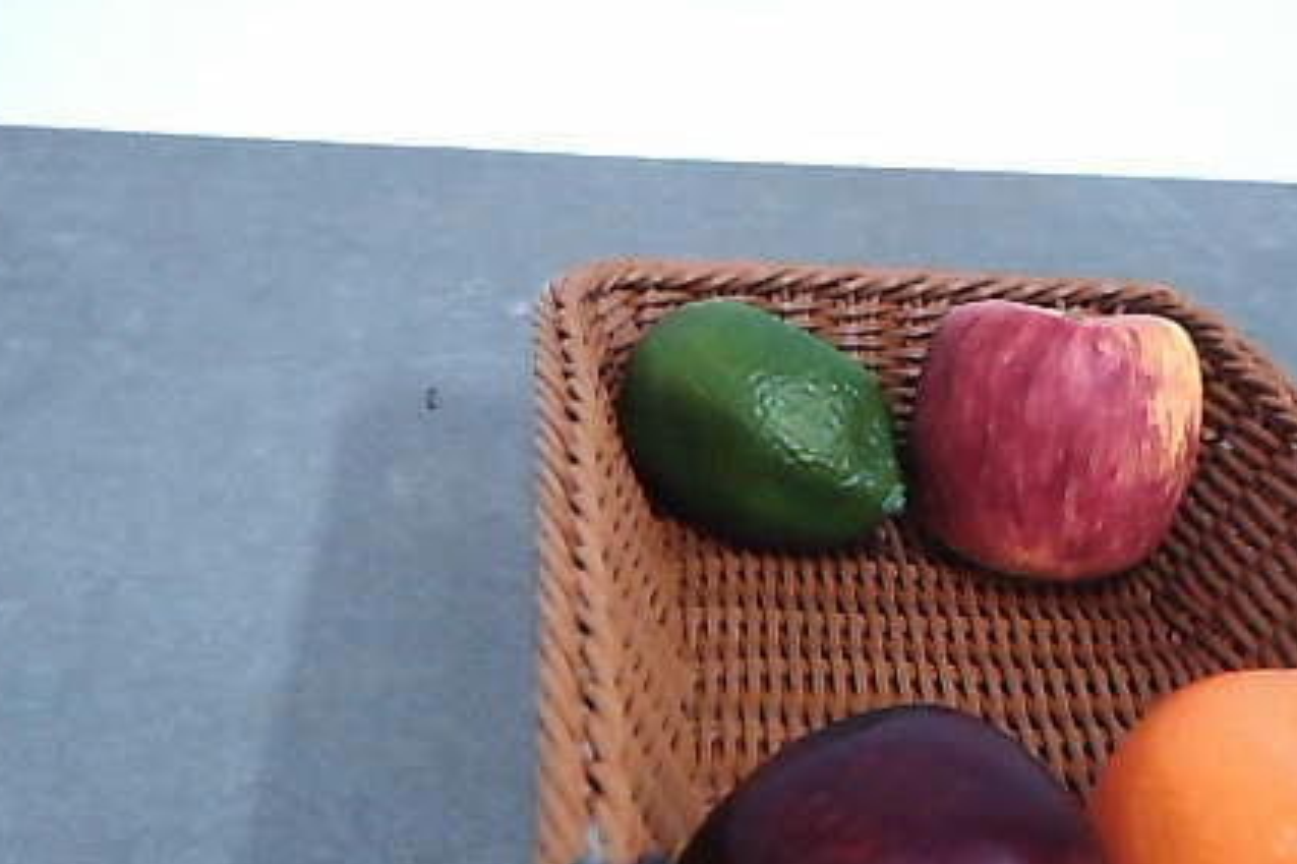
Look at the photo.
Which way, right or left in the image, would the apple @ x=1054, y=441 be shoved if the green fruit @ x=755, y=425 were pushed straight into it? right
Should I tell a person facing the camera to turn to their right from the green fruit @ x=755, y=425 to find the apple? no
